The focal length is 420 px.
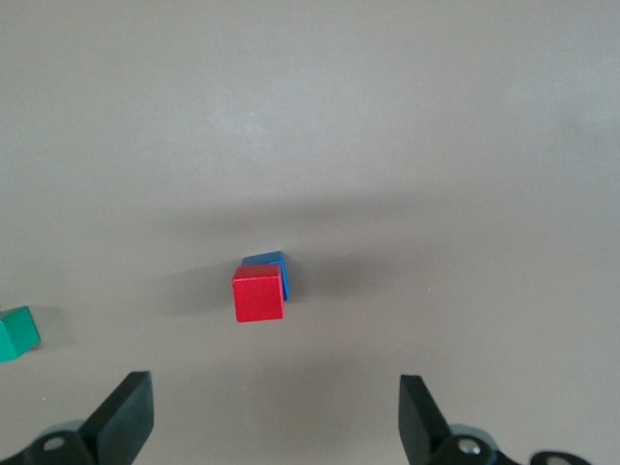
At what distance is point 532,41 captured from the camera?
0.500 metres

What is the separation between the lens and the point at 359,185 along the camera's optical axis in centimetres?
51.5

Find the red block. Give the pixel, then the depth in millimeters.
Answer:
[259, 295], 430 millimeters

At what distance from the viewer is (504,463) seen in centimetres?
10.6

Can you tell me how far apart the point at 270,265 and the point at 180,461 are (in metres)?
0.316

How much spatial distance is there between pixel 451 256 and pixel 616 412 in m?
0.342

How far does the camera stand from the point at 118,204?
0.501 m

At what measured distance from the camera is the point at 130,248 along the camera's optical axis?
0.511 m

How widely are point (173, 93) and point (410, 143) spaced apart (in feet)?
0.939

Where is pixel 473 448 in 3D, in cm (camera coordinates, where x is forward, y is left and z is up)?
(10.3, -4.0, -5.3)

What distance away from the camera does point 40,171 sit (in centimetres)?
48.9

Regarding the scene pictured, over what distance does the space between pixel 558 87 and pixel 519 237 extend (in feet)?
0.626

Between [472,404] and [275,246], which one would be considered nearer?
[275,246]

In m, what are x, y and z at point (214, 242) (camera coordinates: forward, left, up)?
(0.516, 0.118, -0.012)

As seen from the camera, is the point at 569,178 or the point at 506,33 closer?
the point at 506,33

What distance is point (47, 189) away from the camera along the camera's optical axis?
49.3 cm

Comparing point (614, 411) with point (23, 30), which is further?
point (614, 411)

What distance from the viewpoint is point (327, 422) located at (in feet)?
1.859
